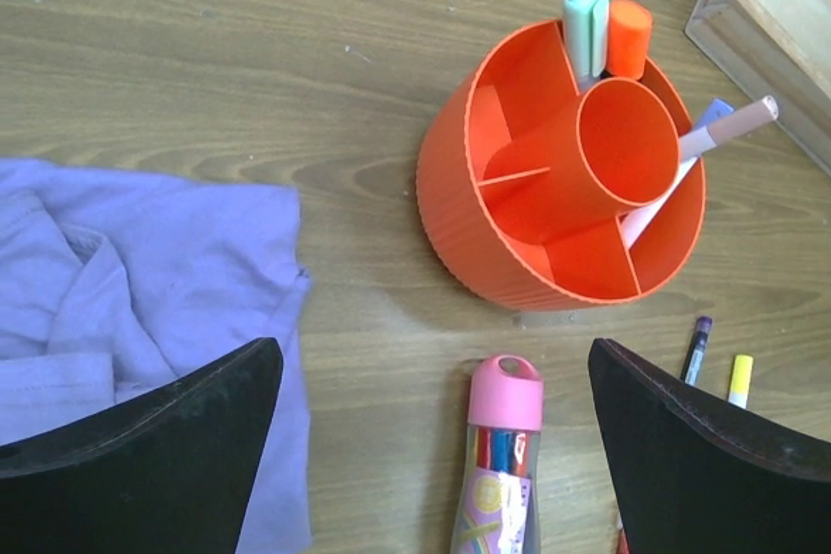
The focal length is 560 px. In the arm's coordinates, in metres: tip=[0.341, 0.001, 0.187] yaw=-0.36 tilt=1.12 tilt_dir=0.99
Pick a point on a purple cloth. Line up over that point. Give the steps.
Purple cloth: at (139, 275)
Spot straight below the gripper: (317, 371)
Error right in the picture ≈ -0.088 m
Error up in the picture ≈ 0.043 m
Picture right, in the arm's axes = (cos(yaw), sin(yaw)) = (cos(-0.36), sin(-0.36)) = (0.936, -0.352)
Picture up, in the arm's axes = (-sin(yaw), cos(yaw)) = (0.352, 0.936)
Move = error right × picture right + error up × picture up = -0.088 × (0.936, -0.352) + 0.043 × (0.352, 0.936) = (-0.067, 0.071) m
Goal = tip + move = (0.341, 0.001) + (-0.067, 0.071) = (0.274, 0.072) m
Length of the move = √((-0.067)² + 0.071²) = 0.098 m
Lined up before the move (within 0.02 m)? 0.098 ≥ 0.02, so no
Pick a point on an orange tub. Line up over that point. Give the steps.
Orange tub: at (491, 235)
Spot straight below the gripper: (317, 371)
Error right in the picture ≈ 0.061 m
Error up in the picture ≈ 0.060 m
Picture right, in the arm's axes = (cos(yaw), sin(yaw)) = (cos(-0.36), sin(-0.36)) = (0.936, -0.352)
Picture up, in the arm's axes = (-sin(yaw), cos(yaw)) = (0.352, 0.936)
Move = error right × picture right + error up × picture up = 0.061 × (0.936, -0.352) + 0.060 × (0.352, 0.936) = (0.078, 0.035) m
Goal = tip + move = (0.341, 0.001) + (0.078, 0.035) = (0.419, 0.036) m
Length of the move = √(0.078² + 0.035²) = 0.085 m
Lined up before the move (within 0.02 m)? 0.085 ≥ 0.02, so no
